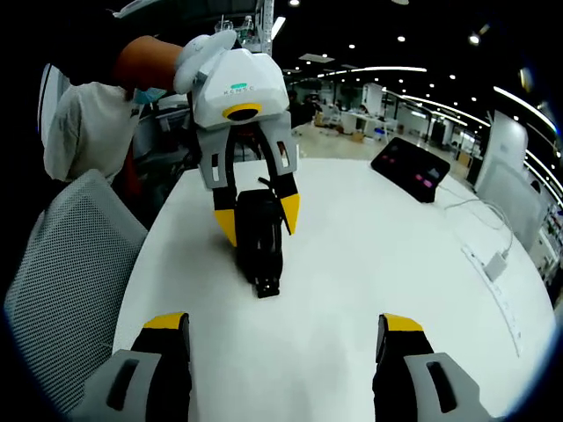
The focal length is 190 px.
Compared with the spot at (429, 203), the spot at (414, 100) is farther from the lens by 321 centimetres.
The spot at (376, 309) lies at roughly 17 centimetres from the camera.
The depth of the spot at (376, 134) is 364 centimetres.
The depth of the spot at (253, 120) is 16 centimetres.
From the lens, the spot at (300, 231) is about 27 centimetres away.
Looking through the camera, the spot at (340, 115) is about 370 centimetres away.
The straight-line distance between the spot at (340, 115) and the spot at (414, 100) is 276 centimetres.
